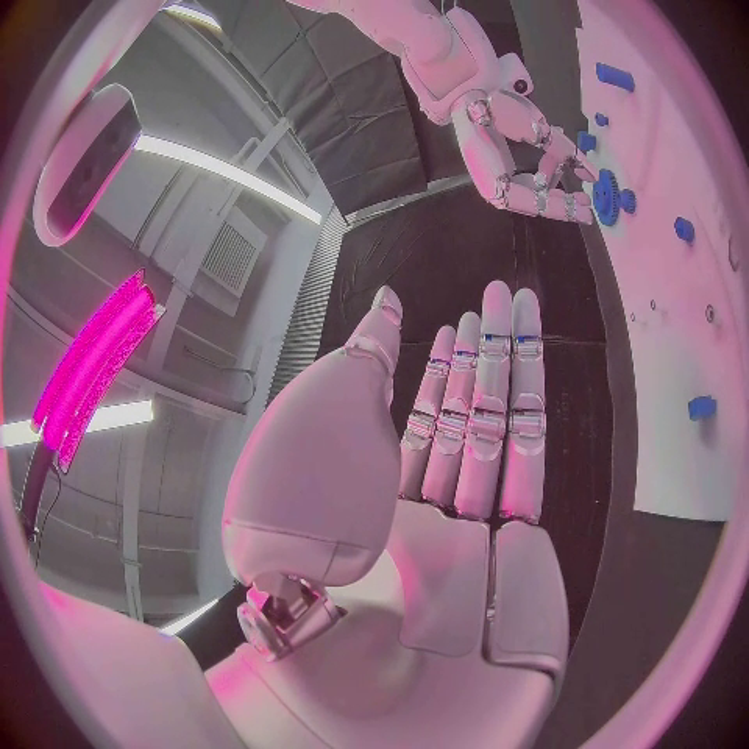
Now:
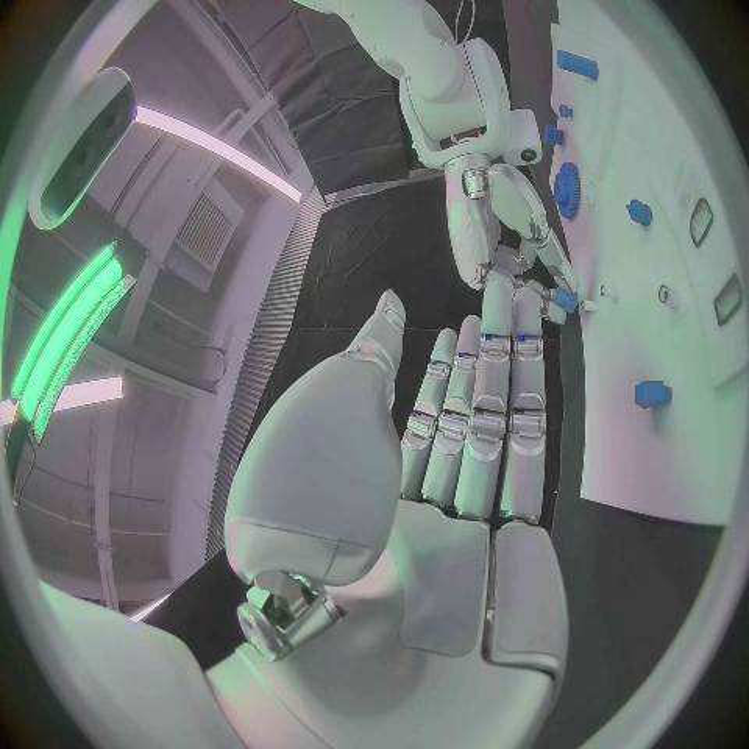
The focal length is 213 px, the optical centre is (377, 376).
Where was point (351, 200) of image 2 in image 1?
[372, 218]
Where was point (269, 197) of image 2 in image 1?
[289, 221]
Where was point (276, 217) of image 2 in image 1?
[298, 240]
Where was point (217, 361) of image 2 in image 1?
[246, 382]
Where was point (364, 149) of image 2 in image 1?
[381, 166]
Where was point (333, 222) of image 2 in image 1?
[355, 241]
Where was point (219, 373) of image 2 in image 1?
[248, 394]
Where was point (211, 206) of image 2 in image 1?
[234, 233]
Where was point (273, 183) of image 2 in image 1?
[292, 206]
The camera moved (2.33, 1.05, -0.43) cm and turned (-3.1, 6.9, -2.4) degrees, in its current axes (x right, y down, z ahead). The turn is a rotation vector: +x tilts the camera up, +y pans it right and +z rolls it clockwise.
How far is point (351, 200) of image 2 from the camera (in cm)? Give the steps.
In image 1: (372, 218)
Lens distortion: too large to triangulate
Depth by eye: about 121.6 cm
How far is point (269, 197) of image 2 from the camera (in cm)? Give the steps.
In image 1: (289, 221)
Lens distortion: too large to triangulate
Depth by eye: about 194.5 cm
